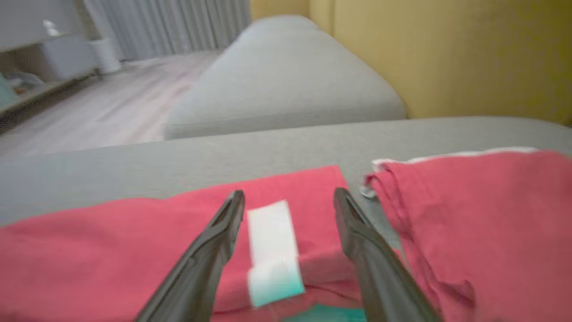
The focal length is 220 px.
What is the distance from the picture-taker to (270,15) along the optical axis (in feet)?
7.270

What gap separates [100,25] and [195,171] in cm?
373.0

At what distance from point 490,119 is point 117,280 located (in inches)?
19.46

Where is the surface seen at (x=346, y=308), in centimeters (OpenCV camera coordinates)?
(3.2, 7.1, 11.9)

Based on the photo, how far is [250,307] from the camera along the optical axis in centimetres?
12.0

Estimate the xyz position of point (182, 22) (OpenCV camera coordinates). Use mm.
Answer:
(-1406, -2119, 2919)

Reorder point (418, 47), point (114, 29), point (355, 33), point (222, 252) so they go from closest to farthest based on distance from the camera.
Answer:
point (222, 252), point (418, 47), point (355, 33), point (114, 29)

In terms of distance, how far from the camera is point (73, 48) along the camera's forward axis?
2002mm

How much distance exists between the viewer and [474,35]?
0.339 m

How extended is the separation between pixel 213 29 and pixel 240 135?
3461 millimetres

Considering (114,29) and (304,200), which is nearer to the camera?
(304,200)

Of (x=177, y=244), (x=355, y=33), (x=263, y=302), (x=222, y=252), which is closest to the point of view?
(x=222, y=252)

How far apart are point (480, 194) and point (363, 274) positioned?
4.76 inches

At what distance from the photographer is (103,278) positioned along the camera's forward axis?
0.459ft

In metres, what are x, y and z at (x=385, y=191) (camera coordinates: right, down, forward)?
(0.071, 0.009, 0.159)

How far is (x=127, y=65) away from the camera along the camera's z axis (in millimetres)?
2888

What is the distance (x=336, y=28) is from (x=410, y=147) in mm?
1198

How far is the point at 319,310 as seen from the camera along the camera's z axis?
12.0cm

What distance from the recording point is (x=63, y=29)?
2.158m

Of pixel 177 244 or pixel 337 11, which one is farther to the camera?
pixel 337 11

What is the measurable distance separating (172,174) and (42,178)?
0.202 m

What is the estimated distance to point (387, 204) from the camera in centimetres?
15.6

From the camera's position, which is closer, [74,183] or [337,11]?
[74,183]
